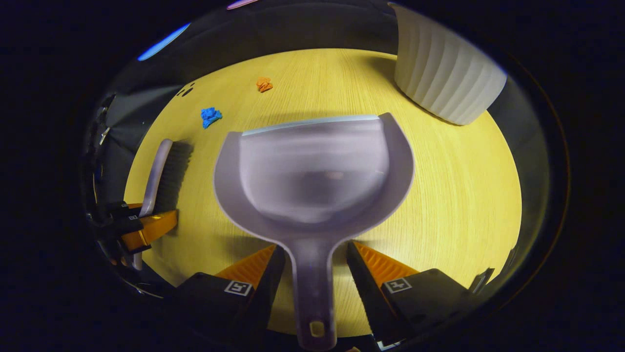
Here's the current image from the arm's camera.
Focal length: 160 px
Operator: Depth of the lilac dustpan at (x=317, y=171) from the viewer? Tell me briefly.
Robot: Depth: 16.3 centimetres.
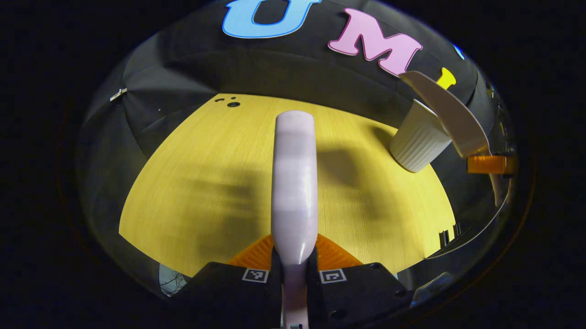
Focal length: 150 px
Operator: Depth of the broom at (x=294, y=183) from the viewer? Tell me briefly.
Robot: Depth: 11.4 centimetres.
